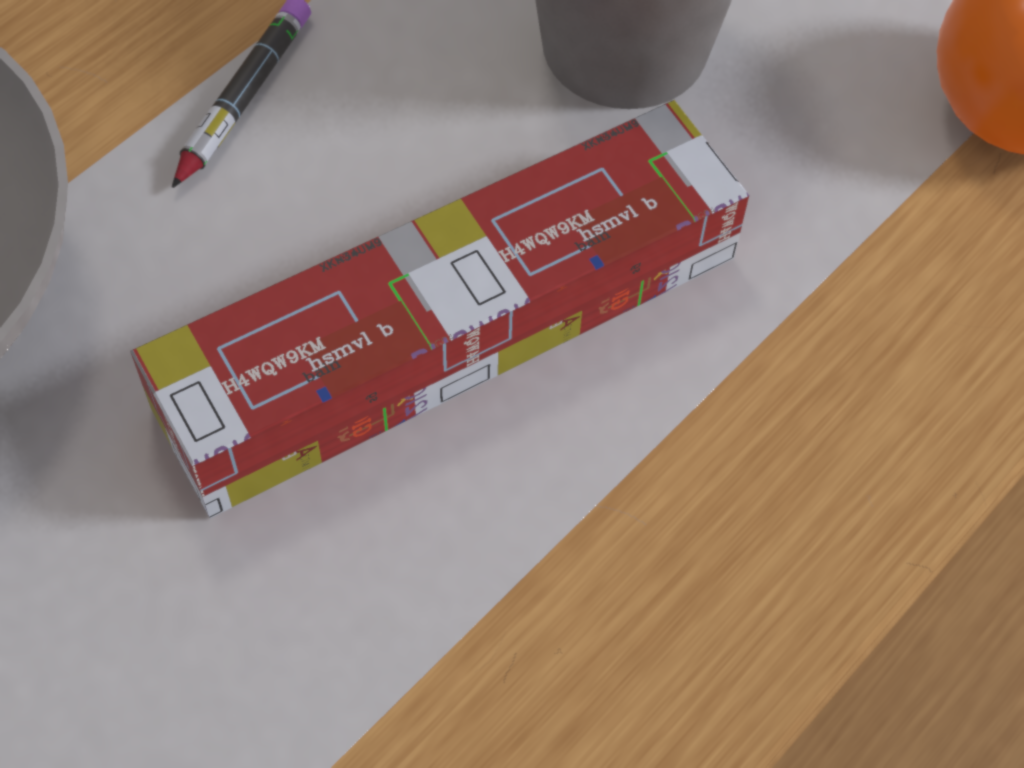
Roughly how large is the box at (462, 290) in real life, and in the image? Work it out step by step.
Physical size ≈ 20.3 cm
Opposite edges: (166, 436), (723, 162)
Apparent size = √((723 - 166)² + (436 - 162)²) = 621 px
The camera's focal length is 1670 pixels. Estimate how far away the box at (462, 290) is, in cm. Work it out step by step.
Distance = focal length × physical size / apparent size = 1670 × 20.3 / 621 = 54.6 cm
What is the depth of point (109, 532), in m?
0.533
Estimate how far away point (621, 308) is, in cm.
57.1
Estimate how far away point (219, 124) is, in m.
0.601
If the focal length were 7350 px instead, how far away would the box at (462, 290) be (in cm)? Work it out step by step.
Distance = focal length × physical size / apparent size = 7350 × 20.3 / 621 = 240.3 cm
